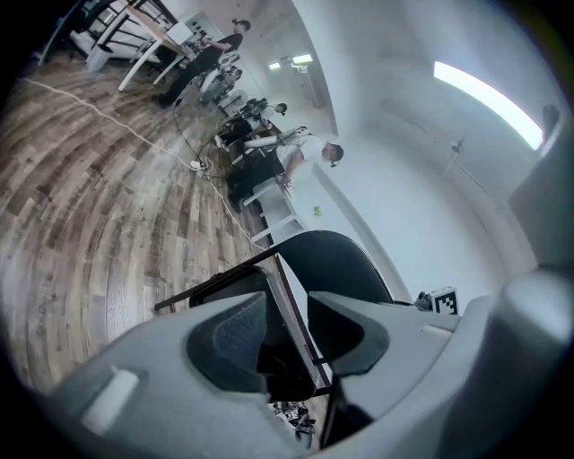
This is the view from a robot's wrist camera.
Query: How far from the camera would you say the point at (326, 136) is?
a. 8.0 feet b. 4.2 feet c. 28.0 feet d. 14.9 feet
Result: a
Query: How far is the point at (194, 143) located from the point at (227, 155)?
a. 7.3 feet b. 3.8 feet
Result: b
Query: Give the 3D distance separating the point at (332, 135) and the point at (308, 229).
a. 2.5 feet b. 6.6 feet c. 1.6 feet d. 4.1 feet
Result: b
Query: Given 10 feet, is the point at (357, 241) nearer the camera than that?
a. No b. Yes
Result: b
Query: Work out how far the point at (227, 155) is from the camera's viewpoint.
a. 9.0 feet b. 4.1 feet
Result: a
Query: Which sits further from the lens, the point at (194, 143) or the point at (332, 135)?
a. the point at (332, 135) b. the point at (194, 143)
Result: a
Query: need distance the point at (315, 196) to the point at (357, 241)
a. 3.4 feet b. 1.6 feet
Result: a
